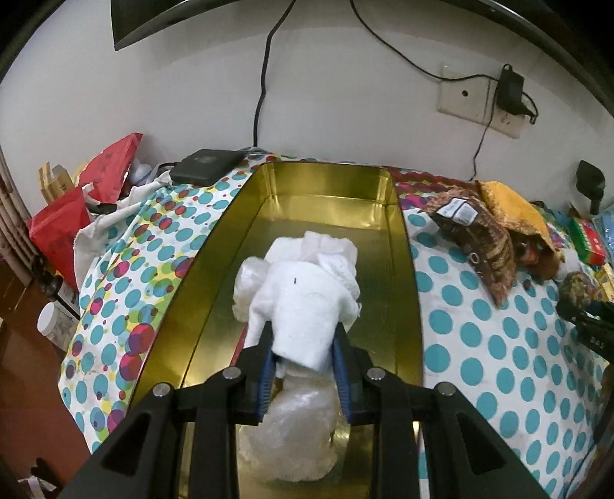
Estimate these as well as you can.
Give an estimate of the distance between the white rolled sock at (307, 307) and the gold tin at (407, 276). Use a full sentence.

The direct distance between the white rolled sock at (307, 307) and the gold tin at (407, 276) works out to 3.7 inches.

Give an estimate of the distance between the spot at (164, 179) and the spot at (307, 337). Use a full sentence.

The direct distance between the spot at (164, 179) and the spot at (307, 337) works out to 15.7 inches.

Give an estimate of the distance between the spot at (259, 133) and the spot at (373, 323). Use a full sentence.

The direct distance between the spot at (259, 133) and the spot at (373, 323) works out to 14.7 inches.

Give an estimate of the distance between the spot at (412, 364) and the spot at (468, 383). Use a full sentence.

The direct distance between the spot at (412, 364) and the spot at (468, 383) works out to 3.1 inches.

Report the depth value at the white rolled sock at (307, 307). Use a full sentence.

The distance between the lens and the white rolled sock at (307, 307) is 4.0 inches.

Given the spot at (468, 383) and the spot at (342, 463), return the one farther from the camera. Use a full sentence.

Between the spot at (468, 383) and the spot at (342, 463), the more distant from the lens is the spot at (468, 383).

